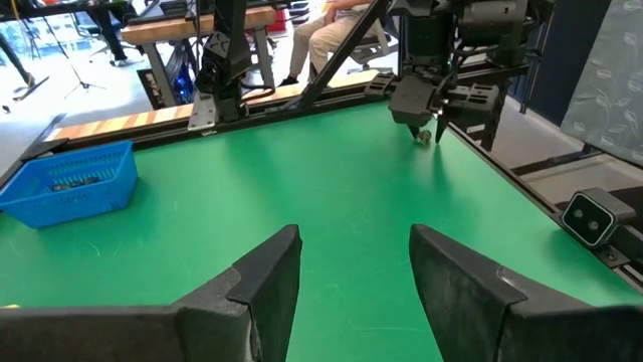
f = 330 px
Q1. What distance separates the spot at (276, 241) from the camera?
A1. 0.091 m

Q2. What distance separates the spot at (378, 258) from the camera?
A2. 0.355 m

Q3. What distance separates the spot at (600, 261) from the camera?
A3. 0.327 m

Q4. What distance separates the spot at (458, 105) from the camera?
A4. 0.451 m

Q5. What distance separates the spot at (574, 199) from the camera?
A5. 0.340 m

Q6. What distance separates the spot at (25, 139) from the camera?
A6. 2.399 m

